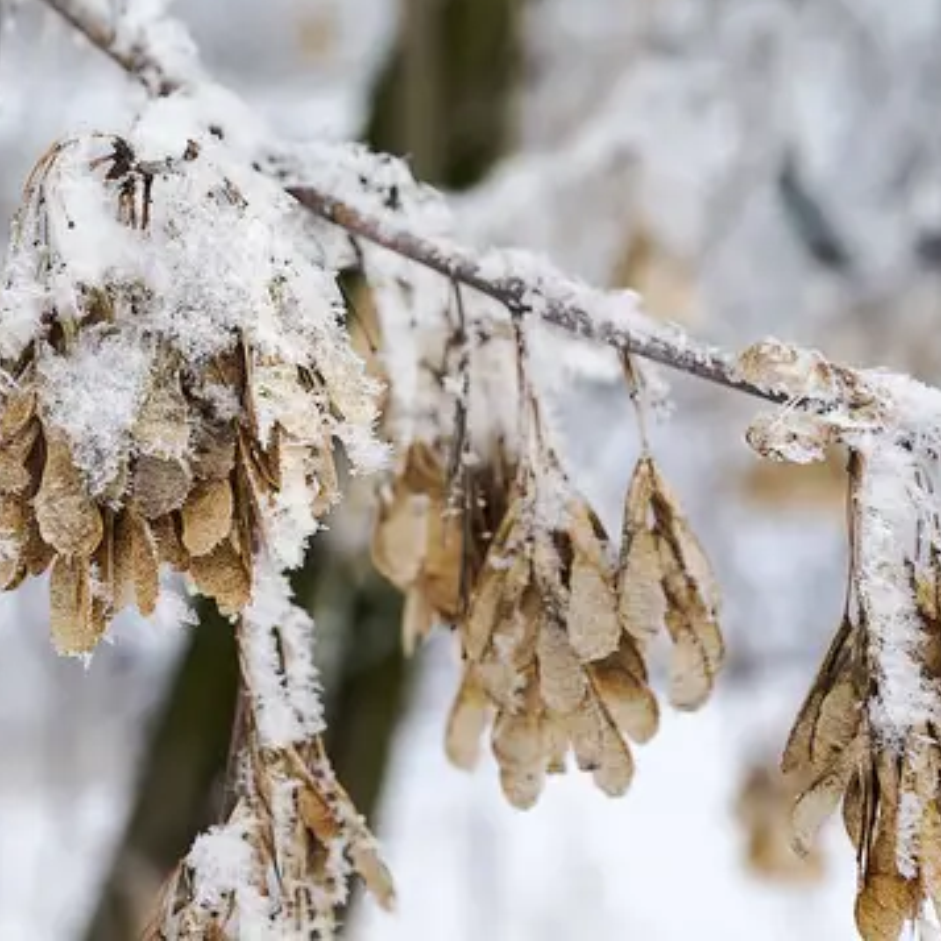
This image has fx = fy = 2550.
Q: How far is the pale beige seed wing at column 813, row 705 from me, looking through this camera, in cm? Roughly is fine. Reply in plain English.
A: The pale beige seed wing at column 813, row 705 is at a depth of 40 centimeters.
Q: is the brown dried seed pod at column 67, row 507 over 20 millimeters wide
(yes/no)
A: No
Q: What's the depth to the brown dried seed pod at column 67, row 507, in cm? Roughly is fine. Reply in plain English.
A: Seen from the camera, the brown dried seed pod at column 67, row 507 lies at a depth of 37 centimeters.
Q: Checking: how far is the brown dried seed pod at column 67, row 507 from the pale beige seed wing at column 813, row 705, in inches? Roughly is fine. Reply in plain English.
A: Taking depth into account, the brown dried seed pod at column 67, row 507 and the pale beige seed wing at column 813, row 705 are 5 inches apart.
